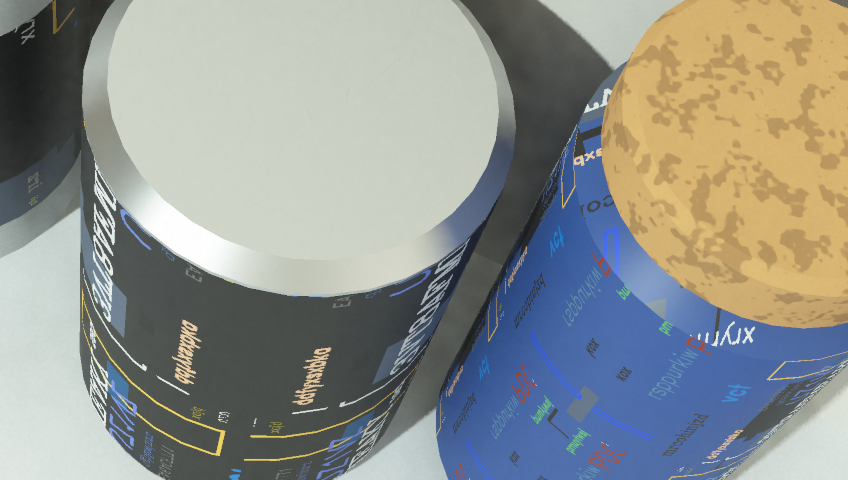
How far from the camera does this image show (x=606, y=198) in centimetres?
24.7

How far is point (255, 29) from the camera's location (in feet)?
0.862

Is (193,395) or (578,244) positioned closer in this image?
(578,244)

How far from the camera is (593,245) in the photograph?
0.810ft

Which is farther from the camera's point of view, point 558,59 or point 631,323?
point 558,59

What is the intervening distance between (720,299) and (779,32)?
0.046 meters

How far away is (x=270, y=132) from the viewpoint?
254mm

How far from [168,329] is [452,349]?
0.359ft

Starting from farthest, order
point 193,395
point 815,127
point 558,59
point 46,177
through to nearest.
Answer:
point 46,177, point 558,59, point 193,395, point 815,127

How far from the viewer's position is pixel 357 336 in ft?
0.868

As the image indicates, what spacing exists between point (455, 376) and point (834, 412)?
0.101m

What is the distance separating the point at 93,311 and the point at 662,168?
0.122 meters

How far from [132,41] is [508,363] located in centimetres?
9.3

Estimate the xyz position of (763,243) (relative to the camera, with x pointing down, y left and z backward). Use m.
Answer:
(0.001, -0.050, -0.228)

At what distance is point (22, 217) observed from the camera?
344 millimetres

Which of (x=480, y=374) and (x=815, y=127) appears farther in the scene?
(x=480, y=374)

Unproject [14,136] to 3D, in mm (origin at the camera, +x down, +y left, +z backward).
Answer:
(-21, 83, -314)

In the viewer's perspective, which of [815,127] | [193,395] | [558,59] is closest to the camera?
[815,127]

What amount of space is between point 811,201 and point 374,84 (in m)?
0.076

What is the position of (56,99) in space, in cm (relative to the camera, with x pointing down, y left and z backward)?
(-2.9, 7.5, -31.7)

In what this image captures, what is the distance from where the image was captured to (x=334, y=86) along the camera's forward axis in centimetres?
26.0

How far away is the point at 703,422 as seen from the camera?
0.265 metres

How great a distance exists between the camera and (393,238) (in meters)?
0.249
